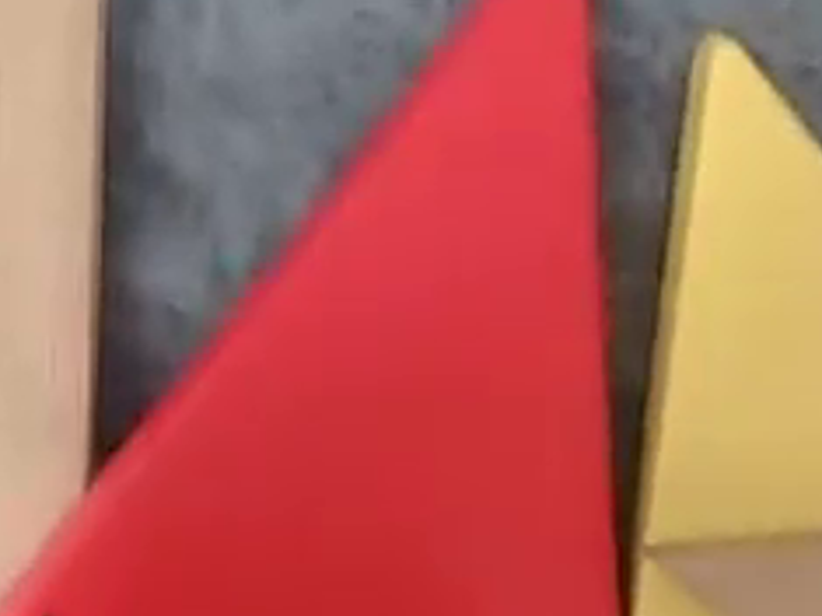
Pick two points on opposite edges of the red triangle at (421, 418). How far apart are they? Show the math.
Physical size ~ 4.2 cm
Edge pixels: (256, 288), (613, 570)
Size in pixels = sqrt((613 - 256)**2 + (570 - 288)**2) = 455 px
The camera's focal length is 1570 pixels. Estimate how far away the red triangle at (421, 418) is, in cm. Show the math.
Depth = focal length * physical size / size in pixels = 1570 * 4.2 / 455 = 14.5 cm
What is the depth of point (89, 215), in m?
0.14
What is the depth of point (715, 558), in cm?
13.9
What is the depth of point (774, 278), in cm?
14.2
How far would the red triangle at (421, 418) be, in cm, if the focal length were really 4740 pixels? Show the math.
Depth = focal length * physical size / size in pixels = 4740 * 4.2 / 455 = 43.8 cm
